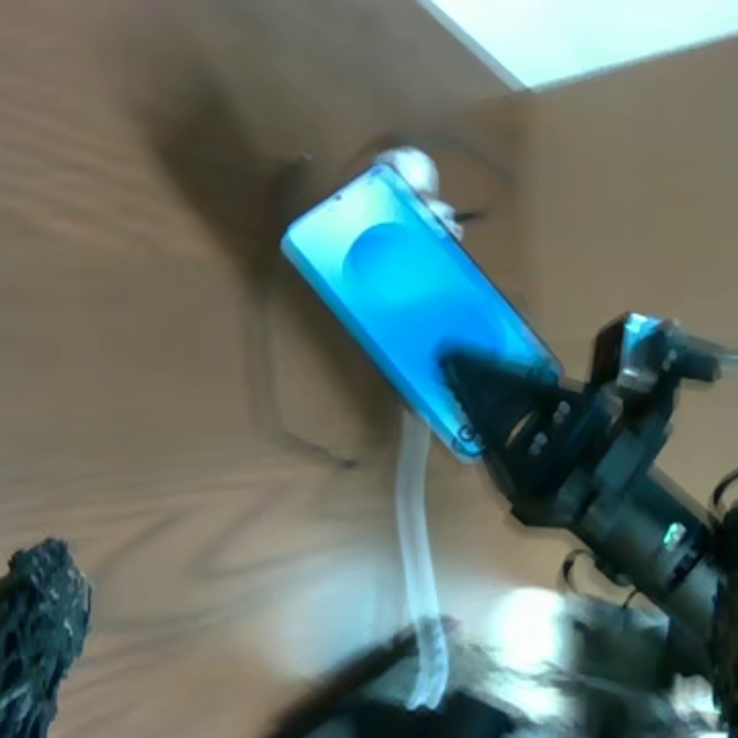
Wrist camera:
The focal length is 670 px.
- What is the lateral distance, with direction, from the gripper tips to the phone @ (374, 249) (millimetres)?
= 12 to the left
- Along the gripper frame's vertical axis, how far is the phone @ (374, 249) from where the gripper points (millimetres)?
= 25 down
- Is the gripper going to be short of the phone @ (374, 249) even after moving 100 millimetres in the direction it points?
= Yes.
